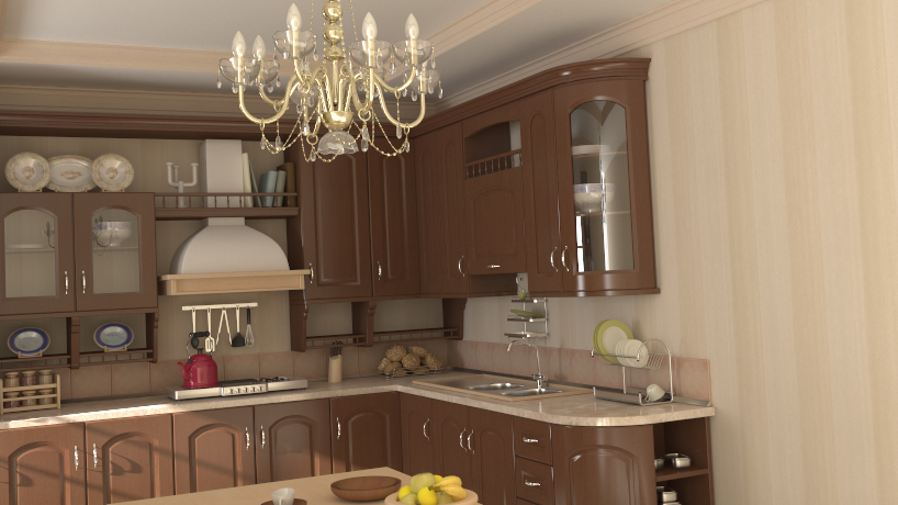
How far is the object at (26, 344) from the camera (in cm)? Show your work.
Opposite edges: (7, 341), (49, 341)
Actual span ≈ 21.4 cm
Apparent span = 49 - 7 = 42 px
Focal length ≈ 970 px
Depth = focal length * actual span / apparent span = 970 * 21.4 / 42 = 494.2 cm
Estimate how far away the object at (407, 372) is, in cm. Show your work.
Opposite edges: (380, 373), (440, 369)
Actual span ≈ 35.9 cm
Apparent span = sqrt((440 - 380)^2 + (373 - 369)^2) = 60 px
Depth = focal length * actual span / apparent span = 970 * 35.9 / 60 = 580.4 cm
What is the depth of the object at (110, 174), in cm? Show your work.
Opposite edges: (91, 172), (134, 172)
Actual span ≈ 22.3 cm
Apparent span = 134 - 91 = 43 px
Depth = focal length * actual span / apparent span = 970 * 22.3 / 43 = 503.0 cm
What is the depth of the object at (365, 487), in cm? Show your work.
Opposite edges: (330, 487), (399, 487)
Actual span ≈ 19.9 cm
Apparent span = 399 - 330 = 69 px
Depth = focal length * actual span / apparent span = 970 * 19.9 / 69 = 279.8 cm
